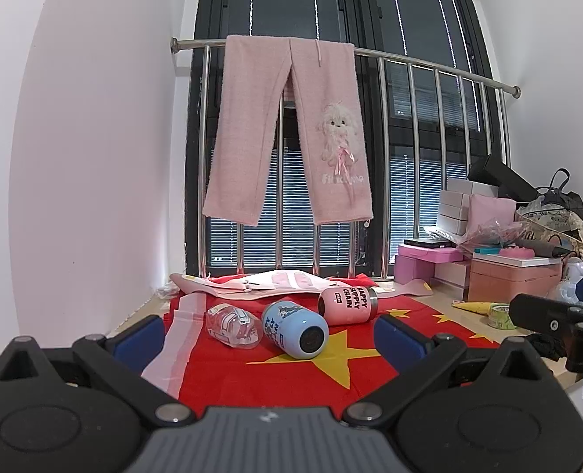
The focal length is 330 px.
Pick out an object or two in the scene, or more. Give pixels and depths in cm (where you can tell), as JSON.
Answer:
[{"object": "clear glass cup", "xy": [234, 330]}, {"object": "pink cup", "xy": [348, 304], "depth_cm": 67.0}, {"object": "light blue cup", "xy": [295, 329], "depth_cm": 50.1}, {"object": "red flag cloth", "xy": [273, 378], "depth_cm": 44.2}]

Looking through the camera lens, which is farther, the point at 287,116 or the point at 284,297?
the point at 287,116

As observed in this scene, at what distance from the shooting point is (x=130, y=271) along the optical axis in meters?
0.722

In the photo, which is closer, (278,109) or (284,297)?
(284,297)

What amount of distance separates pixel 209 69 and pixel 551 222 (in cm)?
127.9

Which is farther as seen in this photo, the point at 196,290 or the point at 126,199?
the point at 196,290

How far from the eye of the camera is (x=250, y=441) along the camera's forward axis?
0.051 meters

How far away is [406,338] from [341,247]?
45.05 inches

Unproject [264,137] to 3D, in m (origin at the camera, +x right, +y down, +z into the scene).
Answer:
(-0.084, -0.320, 1.024)

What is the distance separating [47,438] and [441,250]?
1073 mm

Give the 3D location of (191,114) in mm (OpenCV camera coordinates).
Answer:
(-373, -462, 1139)

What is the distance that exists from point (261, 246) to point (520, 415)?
3.713ft

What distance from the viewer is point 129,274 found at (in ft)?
2.368

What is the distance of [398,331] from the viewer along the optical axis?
0.394 feet

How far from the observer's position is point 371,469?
0.044 meters

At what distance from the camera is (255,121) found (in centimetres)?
101.2

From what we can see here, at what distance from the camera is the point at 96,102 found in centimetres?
48.9

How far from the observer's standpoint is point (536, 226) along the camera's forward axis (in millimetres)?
853
